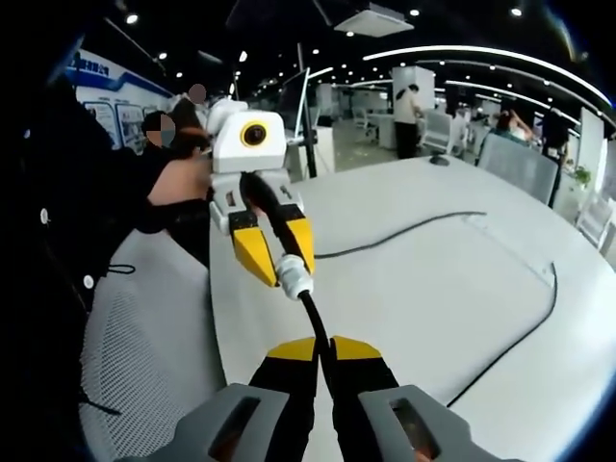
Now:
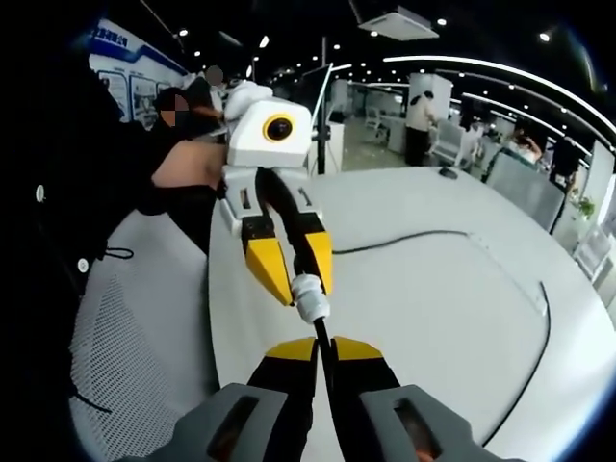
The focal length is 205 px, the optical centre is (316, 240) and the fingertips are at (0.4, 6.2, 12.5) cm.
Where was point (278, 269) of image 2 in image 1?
[262, 254]
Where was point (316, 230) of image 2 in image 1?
[296, 217]
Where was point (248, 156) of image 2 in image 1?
[231, 163]
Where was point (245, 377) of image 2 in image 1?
[248, 378]
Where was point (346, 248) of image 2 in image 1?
[341, 247]
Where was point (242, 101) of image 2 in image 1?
[219, 114]
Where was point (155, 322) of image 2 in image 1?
[162, 336]
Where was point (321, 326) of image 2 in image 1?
[313, 314]
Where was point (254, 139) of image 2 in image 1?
[234, 146]
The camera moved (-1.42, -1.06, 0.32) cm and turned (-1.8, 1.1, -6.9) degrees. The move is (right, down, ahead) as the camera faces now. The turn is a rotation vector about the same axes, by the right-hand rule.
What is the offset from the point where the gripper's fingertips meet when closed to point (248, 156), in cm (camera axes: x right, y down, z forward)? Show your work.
Match in image 1: (231, 163)
Lens distortion: too large to triangulate
Depth by eye ≈ 17.3 cm
Right of the camera ≈ -6.4 cm
Down from the camera ≈ -7.9 cm
From the fingertips = (right, down, depth) - fingertips = (-6.4, -7.9, 17.3) - (0.4, 6.2, 12.5) = (-6.8, -14.1, 4.8) cm
Between the fingers? no
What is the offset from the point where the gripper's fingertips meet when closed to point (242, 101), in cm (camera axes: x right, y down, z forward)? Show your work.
Match in image 1: (219, 114)
Lens distortion: too large to triangulate
Depth by eye ≈ 16.4 cm
Right of the camera ≈ -7.6 cm
Down from the camera ≈ -14.2 cm
From the fingertips = (right, down, depth) - fingertips = (-7.6, -14.2, 16.4) - (0.4, 6.2, 12.5) = (-8.0, -20.4, 3.9) cm
Between the fingers? no
